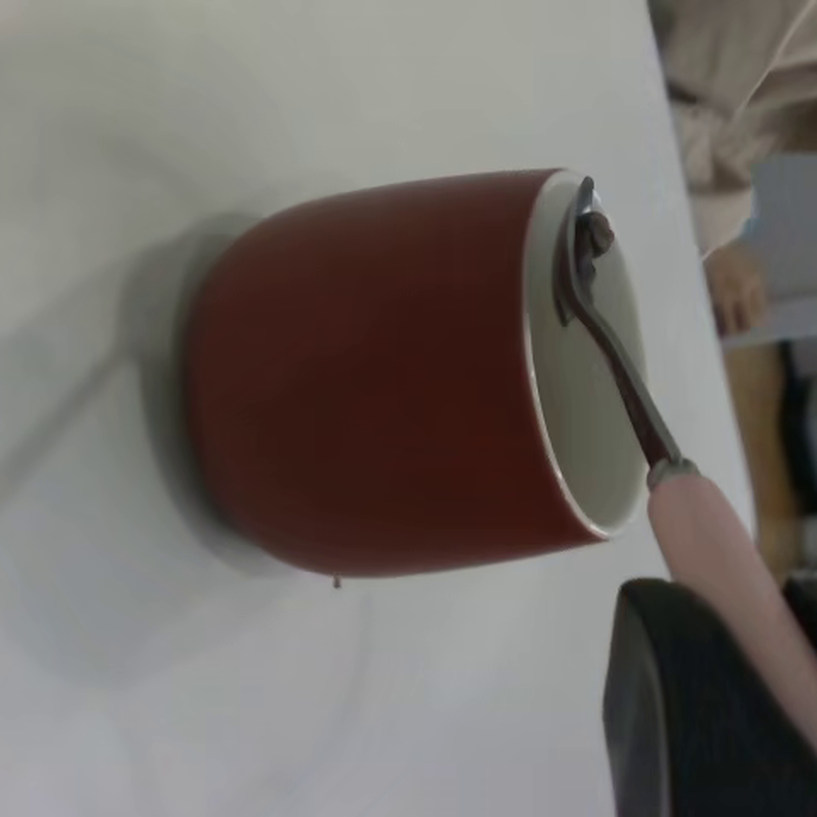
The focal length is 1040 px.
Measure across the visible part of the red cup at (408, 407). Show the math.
Real size: about 8.4 cm
Edges: (368, 191), (439, 569)
Apparent size = sqrt((439 - 368)^2 + (569 - 191)^2) = 385 px
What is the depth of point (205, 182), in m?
0.264
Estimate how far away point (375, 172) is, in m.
0.339
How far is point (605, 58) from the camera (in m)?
0.570
